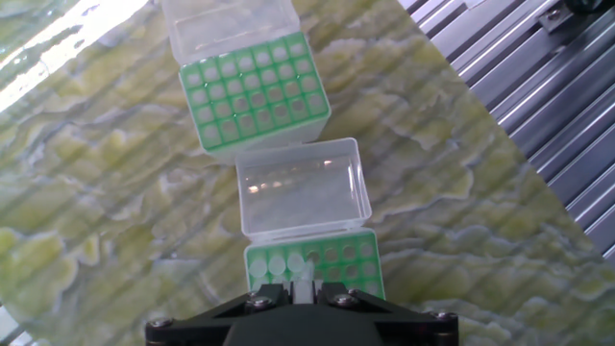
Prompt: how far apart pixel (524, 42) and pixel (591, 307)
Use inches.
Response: 13.8

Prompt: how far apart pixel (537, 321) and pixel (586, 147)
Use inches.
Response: 9.1

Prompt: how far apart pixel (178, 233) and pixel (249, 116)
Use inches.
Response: 8.1

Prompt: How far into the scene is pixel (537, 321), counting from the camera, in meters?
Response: 0.550

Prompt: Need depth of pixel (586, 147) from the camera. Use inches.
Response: 22.3

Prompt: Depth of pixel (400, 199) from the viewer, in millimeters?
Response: 545

